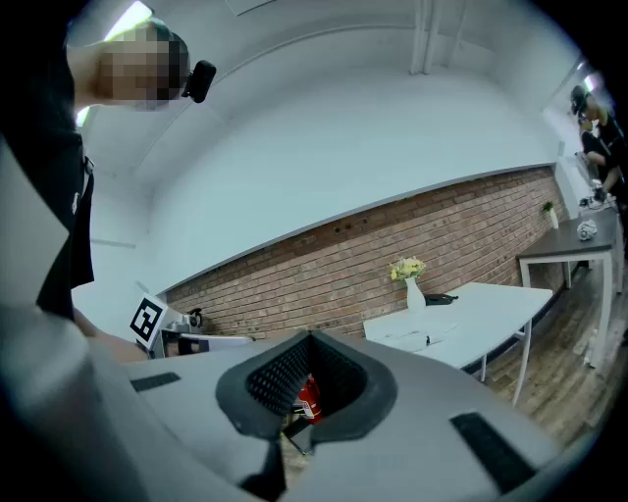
Input: What distance separates the umbrella @ (416, 336) from the camera?
Output: Relative to the camera, the umbrella @ (416, 336) sits at a depth of 42.0 centimetres.
Input: What distance separates pixel (343, 165) from the camera?
Output: Relative to the camera, pixel (343, 165) sits at a depth of 85.9 centimetres.
Input: What distance separates pixel (216, 183) from the camera?
Output: Relative to the camera, pixel (216, 183) sits at a depth of 107.5 centimetres.
Input: What distance separates pixel (303, 138) from the camera?
Output: Relative to the camera, pixel (303, 138) sits at a depth of 92.9 centimetres.
Input: What distance separates pixel (376, 335) from the camera?
Output: Relative to the camera, pixel (376, 335) sits at a depth of 64.3 centimetres.
Input: What distance separates pixel (383, 233) from the camera?
Output: Relative to the camera, pixel (383, 233) sits at a depth of 90.2 centimetres.
Input: Range to pixel (270, 171)?
Output: From the viewpoint of this photo, pixel (270, 171) is 96.3 centimetres away.
